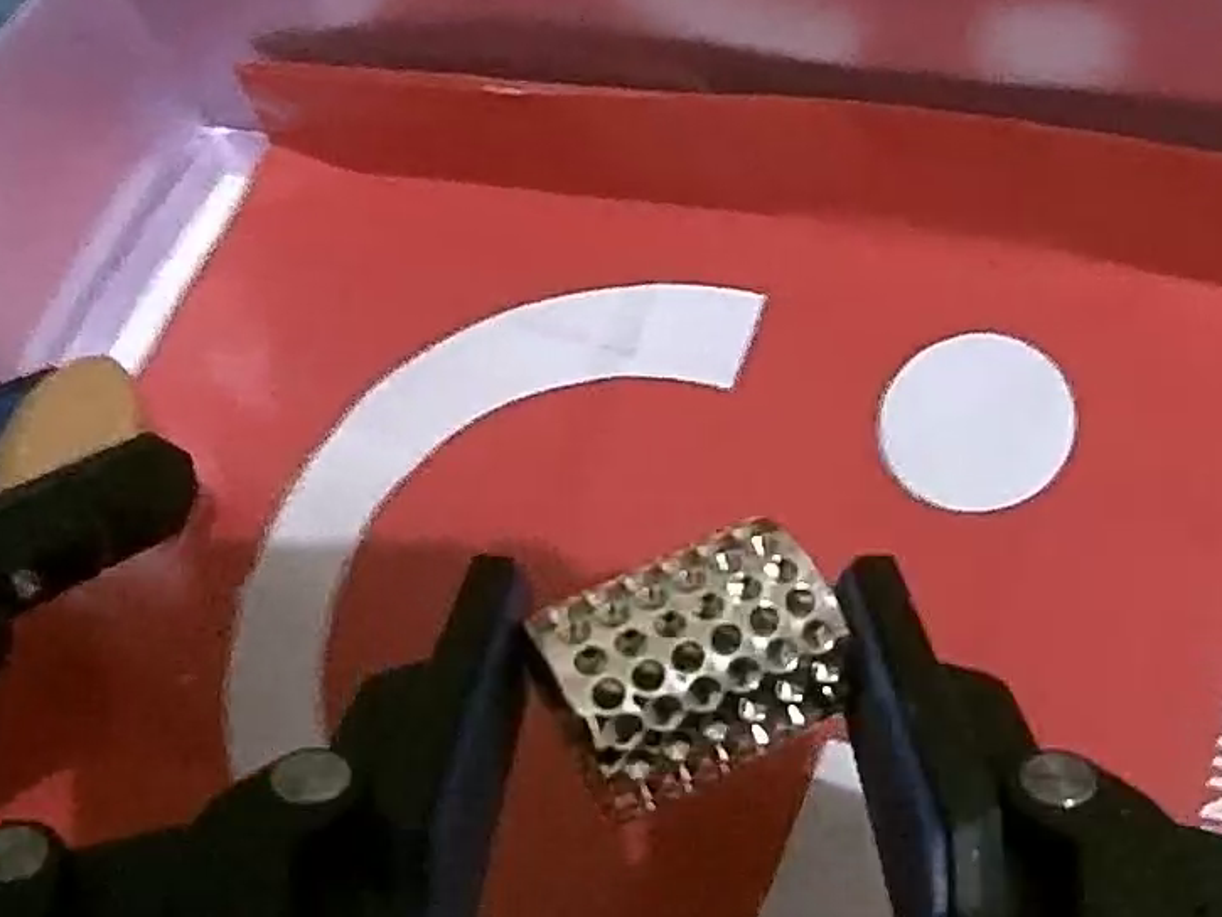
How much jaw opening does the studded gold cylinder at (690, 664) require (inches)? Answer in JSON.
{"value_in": 1.2}
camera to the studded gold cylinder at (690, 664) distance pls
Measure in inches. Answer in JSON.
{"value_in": 4.1}
